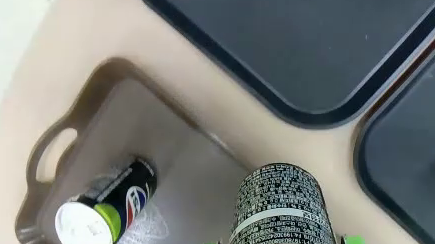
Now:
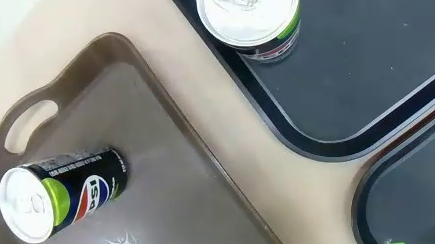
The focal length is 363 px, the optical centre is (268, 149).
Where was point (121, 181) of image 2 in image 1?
[152, 182]
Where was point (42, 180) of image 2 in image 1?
[94, 207]
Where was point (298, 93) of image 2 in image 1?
[288, 75]
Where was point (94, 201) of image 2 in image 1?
[137, 209]
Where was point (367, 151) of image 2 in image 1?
[357, 113]
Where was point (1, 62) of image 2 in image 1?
[10, 103]
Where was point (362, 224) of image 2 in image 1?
[365, 176]
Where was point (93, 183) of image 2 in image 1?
[133, 194]
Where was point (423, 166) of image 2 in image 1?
[409, 115]
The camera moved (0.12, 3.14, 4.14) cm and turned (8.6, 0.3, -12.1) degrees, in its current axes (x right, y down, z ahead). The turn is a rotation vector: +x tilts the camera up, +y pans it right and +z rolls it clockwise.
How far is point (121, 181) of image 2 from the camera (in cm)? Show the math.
Match in image 1: (152, 182)
Lens distortion: too large to triangulate
Depth by eye: about 29.6 cm
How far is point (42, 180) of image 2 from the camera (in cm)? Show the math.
Match in image 1: (94, 207)
Lens distortion: too large to triangulate
Depth by eye: about 19.7 cm
